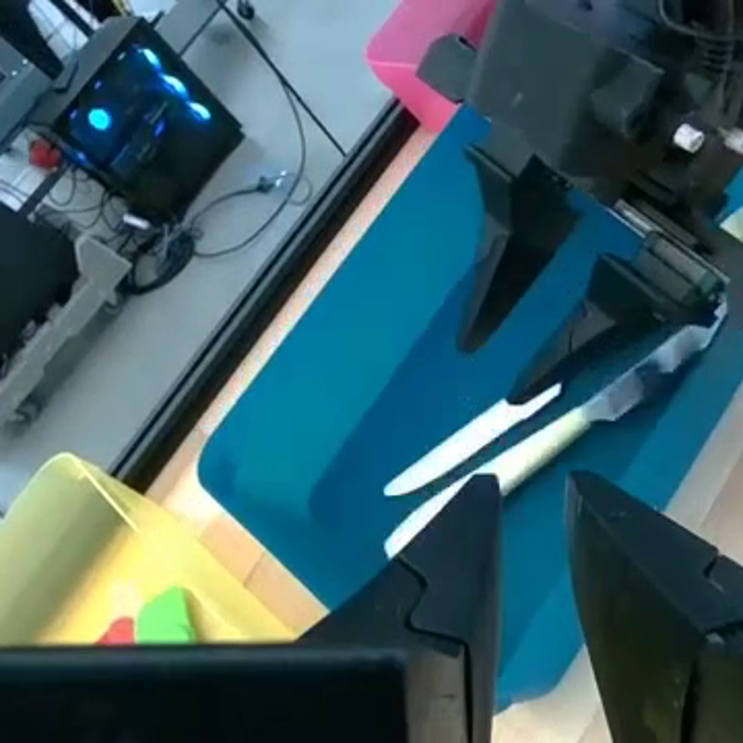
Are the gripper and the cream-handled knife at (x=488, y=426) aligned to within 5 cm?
no
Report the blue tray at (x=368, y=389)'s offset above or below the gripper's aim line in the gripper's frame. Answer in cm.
The up/down move of the end effector in its own frame that lines it up with the blue tray at (x=368, y=389) is 7.5 cm down.
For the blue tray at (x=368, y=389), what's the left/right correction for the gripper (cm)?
It comes to 6.3 cm to the left.
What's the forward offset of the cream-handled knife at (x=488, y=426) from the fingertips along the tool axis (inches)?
7.8 in from the fingertips.
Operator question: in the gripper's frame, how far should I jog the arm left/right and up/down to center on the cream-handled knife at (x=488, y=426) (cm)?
It's 0.1 cm to the right and 7.6 cm down in the gripper's frame.
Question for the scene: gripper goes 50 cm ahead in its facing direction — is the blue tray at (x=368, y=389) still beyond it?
no
